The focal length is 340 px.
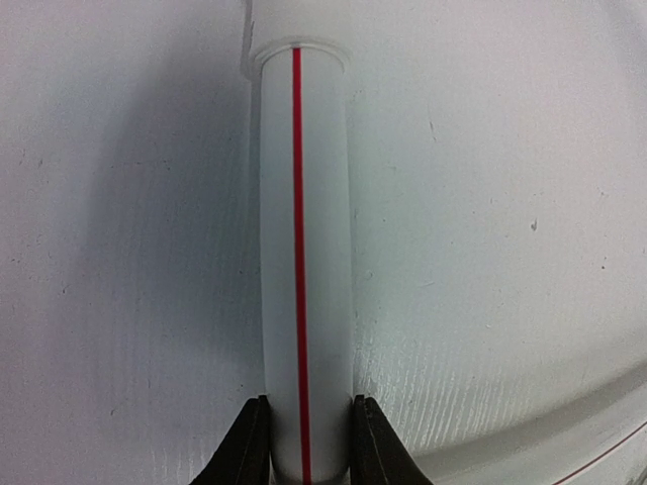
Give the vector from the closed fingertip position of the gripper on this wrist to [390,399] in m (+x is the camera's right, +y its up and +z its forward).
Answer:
(0.027, -0.007, 0.019)

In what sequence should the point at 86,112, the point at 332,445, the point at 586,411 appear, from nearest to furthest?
1. the point at 332,445
2. the point at 86,112
3. the point at 586,411

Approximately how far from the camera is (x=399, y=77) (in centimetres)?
12.3

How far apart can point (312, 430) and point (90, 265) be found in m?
0.089

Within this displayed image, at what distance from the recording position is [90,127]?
104 millimetres

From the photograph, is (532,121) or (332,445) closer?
(332,445)

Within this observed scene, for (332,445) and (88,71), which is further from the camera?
(88,71)

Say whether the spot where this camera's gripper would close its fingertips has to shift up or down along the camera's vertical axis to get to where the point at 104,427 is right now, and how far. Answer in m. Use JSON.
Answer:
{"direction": "down", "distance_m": 0.018}

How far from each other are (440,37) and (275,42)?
8.4 cm

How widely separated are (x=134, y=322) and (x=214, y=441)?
5.0 centimetres

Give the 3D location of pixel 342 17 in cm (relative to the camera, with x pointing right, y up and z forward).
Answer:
(1.1, 8.9, 12.1)

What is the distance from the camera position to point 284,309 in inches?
3.22

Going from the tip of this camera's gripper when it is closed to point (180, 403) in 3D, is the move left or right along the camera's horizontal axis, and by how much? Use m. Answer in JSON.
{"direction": "left", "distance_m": 0.046}

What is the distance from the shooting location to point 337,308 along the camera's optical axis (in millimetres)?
83

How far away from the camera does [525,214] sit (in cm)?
12.7

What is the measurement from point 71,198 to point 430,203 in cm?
13.0

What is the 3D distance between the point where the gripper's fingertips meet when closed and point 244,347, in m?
0.031

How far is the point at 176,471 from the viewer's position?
9.9 cm

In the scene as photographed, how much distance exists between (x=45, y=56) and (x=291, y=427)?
0.548 feet

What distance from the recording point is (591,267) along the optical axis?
0.133 metres

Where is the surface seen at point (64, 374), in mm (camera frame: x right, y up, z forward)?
(-91, -50, 96)

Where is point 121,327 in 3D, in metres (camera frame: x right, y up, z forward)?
(-0.065, -0.031, 0.101)

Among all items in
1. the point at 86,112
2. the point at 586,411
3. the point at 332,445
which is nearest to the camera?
the point at 332,445

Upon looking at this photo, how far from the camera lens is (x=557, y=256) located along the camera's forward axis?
0.129 m

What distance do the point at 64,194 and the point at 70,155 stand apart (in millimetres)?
15

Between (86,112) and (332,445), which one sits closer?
(332,445)

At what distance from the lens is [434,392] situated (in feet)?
0.380
